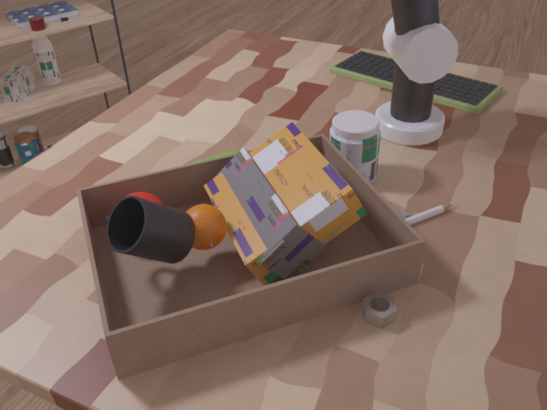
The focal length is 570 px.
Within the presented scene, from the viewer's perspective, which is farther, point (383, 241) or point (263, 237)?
point (383, 241)

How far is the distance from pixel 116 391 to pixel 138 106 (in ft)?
2.36

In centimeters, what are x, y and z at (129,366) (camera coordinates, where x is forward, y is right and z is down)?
(64.5, -16.4, 18.4)

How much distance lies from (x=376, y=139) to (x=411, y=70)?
6.19 inches

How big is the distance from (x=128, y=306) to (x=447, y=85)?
2.726ft

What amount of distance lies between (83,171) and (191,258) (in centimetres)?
32.5

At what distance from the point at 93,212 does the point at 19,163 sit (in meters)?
1.54

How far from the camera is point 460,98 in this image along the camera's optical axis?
1.16 metres

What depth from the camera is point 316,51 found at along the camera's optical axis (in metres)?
1.43

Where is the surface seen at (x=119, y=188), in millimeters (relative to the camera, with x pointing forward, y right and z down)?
(852, -231, -25)

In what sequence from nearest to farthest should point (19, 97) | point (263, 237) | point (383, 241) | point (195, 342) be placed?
point (195, 342)
point (263, 237)
point (383, 241)
point (19, 97)

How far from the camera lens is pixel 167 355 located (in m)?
0.66

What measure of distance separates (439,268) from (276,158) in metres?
0.28

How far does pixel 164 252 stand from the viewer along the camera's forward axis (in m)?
0.71

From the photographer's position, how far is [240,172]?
2.758ft

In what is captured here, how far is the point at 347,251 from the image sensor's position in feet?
2.67

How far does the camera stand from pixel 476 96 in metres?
1.17

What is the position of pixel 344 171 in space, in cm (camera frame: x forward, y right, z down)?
(88.6, 11.1, -5.2)

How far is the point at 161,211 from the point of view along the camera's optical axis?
700mm

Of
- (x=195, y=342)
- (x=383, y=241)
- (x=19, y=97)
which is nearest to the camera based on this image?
(x=195, y=342)

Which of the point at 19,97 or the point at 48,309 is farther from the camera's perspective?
the point at 19,97

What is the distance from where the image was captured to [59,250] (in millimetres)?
837
